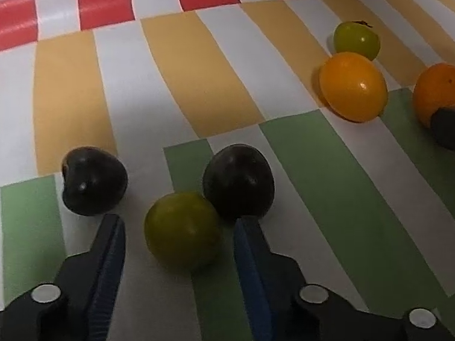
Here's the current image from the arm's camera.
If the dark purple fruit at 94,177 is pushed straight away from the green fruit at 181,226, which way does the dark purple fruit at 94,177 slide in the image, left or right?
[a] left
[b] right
[a]
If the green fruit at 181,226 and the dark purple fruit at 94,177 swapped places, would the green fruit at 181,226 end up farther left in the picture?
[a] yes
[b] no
[a]
